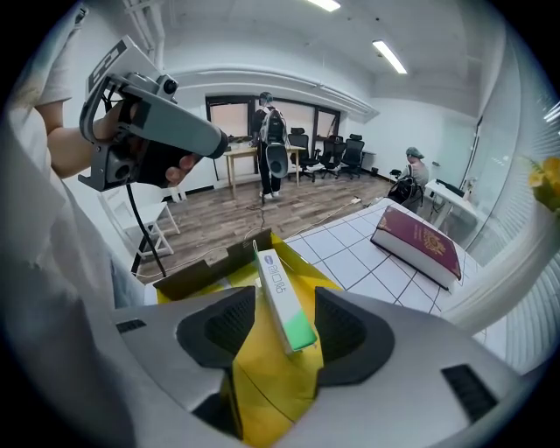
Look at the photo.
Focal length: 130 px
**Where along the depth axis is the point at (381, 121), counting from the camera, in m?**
Close to 2.683 meters.

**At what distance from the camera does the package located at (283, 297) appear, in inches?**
Roughly 4.5 inches from the viewpoint.

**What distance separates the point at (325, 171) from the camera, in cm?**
Estimated at 315.2 centimeters.

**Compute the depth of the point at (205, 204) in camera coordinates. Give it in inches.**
The camera is 77.0 inches from the point at (205, 204).

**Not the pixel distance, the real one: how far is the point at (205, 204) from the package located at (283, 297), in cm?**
About 225.0 centimeters, straight-line.

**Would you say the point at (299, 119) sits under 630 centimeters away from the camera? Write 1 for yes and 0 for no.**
1

